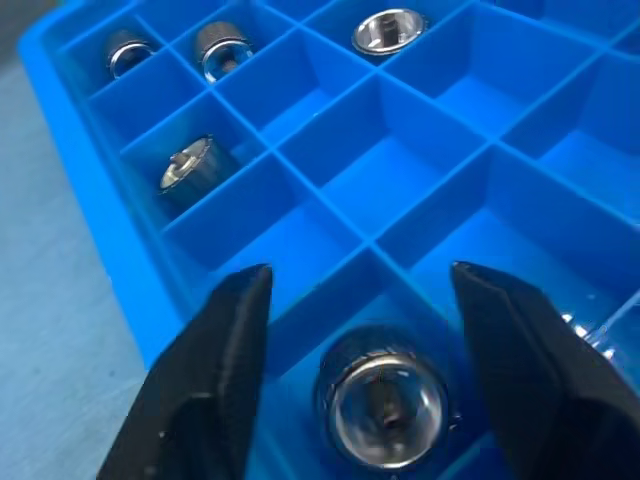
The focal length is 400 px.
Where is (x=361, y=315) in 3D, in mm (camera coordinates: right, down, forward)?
(14, 25, 135)

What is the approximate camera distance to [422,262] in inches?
5.57

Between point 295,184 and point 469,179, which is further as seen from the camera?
point 295,184

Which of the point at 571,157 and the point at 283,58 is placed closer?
the point at 571,157

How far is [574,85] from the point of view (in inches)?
5.20

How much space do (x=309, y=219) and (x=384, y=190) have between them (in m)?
0.034

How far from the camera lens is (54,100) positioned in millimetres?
181

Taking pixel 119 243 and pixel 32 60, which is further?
pixel 32 60

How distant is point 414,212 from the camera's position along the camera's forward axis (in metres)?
0.123

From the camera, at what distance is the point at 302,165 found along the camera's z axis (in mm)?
162

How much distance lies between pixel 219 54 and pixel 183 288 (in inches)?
5.41

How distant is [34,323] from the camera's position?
20.4 centimetres

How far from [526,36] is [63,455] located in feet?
0.824

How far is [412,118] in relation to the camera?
152 millimetres

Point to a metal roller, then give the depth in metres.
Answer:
(383, 405), 0.099 metres

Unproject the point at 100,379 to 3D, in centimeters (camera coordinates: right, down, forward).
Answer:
(-9.9, 6.1, 17.4)

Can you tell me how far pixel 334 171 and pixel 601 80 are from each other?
0.335 feet

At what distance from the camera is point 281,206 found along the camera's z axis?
167 millimetres
